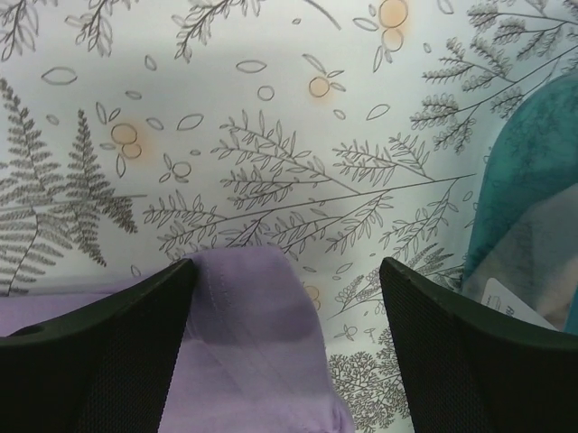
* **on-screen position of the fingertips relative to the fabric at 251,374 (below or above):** above
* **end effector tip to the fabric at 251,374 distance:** 2.5 inches
